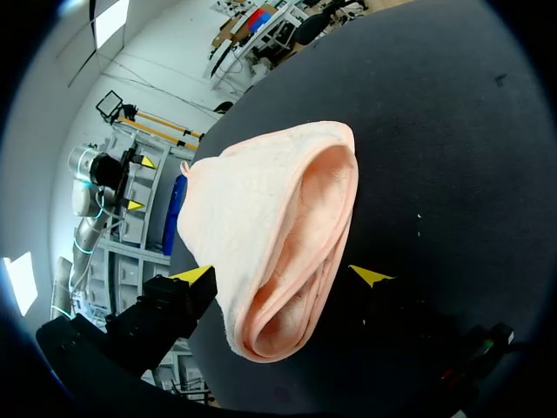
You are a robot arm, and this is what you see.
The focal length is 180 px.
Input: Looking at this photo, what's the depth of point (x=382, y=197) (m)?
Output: I'd say 0.100 meters.
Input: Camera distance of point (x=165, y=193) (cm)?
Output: Looks like 164.9 centimeters.
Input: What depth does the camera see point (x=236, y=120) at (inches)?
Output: Estimated at 14.8 inches.
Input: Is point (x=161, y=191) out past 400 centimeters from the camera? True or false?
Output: False.
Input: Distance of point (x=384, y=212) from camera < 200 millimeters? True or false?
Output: True.
